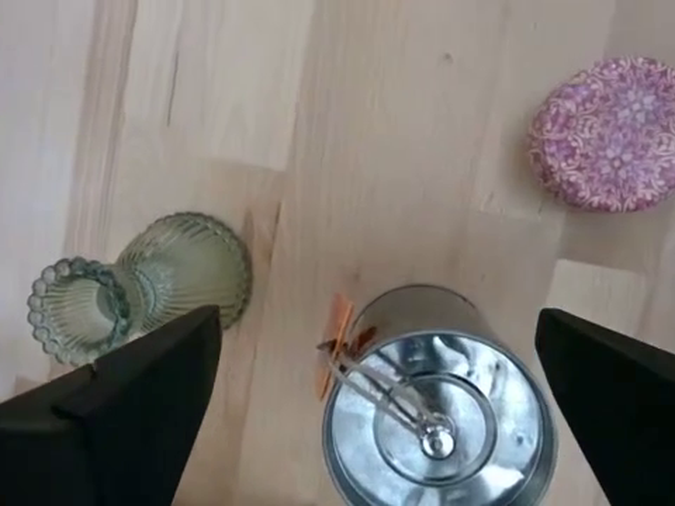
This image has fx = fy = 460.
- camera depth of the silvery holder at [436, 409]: 15.0 centimetres
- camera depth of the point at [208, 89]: 23.8 centimetres
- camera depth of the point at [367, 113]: 22.9 centimetres
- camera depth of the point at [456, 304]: 21.8 centimetres
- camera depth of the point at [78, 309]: 16.3 centimetres
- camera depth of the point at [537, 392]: 14.6 centimetres
